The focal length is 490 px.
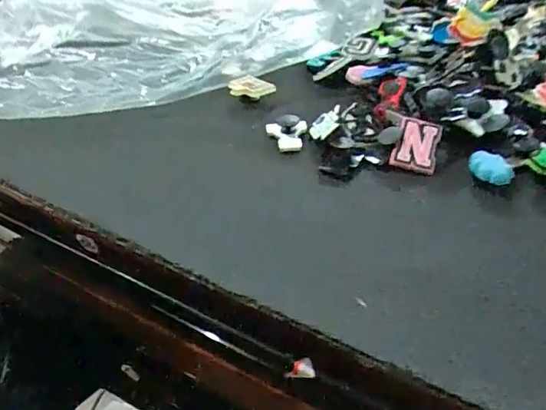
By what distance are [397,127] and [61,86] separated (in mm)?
227

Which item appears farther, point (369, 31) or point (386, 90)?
point (369, 31)

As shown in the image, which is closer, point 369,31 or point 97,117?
point 97,117

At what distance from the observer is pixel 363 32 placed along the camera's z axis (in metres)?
0.315

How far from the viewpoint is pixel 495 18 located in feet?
1.026

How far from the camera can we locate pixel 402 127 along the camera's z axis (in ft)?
0.755

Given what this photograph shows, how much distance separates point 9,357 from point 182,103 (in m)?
0.344

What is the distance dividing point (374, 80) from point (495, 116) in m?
0.075

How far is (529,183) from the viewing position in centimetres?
21.0

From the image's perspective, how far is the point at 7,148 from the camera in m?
0.301

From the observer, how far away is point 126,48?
375 mm

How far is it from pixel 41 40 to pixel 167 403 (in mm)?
366

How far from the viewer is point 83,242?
22.2 centimetres

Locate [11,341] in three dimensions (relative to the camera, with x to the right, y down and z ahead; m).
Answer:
(-0.255, 0.133, 0.482)

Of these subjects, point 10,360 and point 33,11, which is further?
point 10,360

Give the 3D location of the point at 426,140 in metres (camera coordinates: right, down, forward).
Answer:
(0.070, -0.029, 0.226)

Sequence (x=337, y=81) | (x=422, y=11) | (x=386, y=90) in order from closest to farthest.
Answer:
(x=386, y=90), (x=337, y=81), (x=422, y=11)

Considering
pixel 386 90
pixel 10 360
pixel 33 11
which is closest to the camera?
pixel 386 90

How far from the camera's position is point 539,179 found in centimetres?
20.9

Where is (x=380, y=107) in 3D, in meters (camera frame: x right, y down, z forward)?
(0.055, -0.050, 0.253)

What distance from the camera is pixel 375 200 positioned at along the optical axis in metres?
0.230

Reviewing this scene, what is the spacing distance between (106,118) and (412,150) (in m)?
0.172

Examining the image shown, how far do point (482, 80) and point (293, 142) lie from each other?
0.101 m
